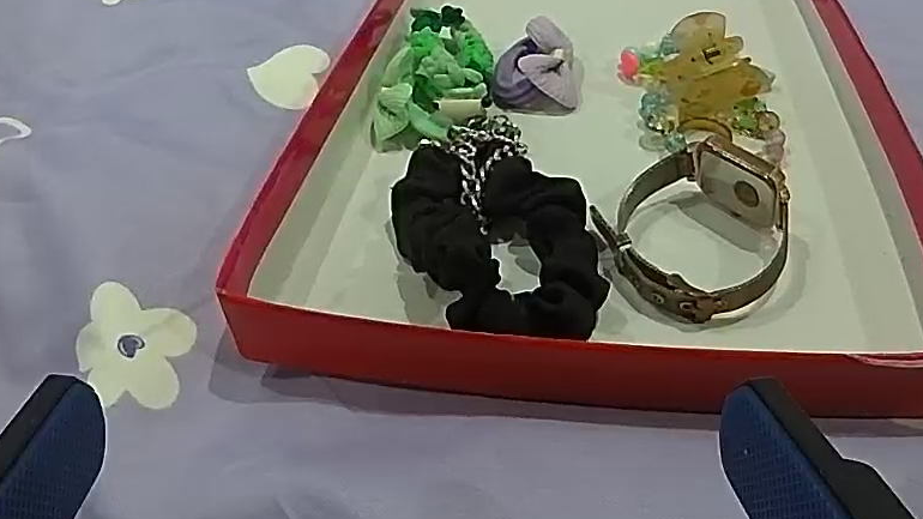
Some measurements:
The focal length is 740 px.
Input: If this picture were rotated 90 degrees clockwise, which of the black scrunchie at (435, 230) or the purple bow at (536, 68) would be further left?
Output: the black scrunchie
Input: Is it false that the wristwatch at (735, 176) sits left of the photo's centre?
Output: yes
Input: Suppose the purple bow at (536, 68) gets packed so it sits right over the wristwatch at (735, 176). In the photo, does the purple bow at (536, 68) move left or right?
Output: right
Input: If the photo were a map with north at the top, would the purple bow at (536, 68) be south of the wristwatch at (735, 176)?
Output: no
